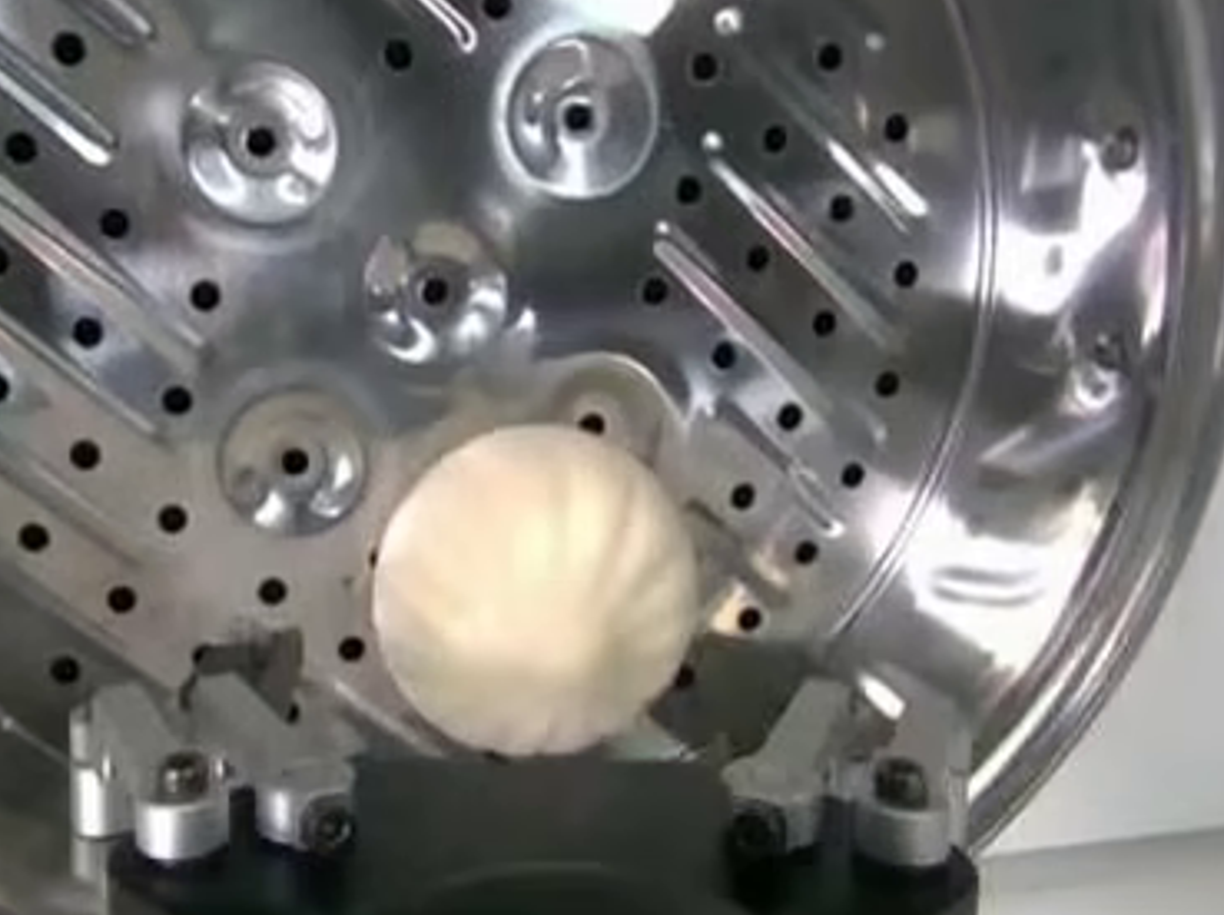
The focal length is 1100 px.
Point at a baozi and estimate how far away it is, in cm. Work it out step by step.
Pixel: (535, 588)
Opposite edges: (373, 588), (701, 588)
Apparent size = 701 - 373 = 328 px
Physical size ~ 7.3 cm
Depth = focal length * physical size / apparent size = 1100 * 7.3 / 328 = 24.5 cm
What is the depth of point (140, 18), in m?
0.23
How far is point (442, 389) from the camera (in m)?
0.26
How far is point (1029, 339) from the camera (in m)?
0.26
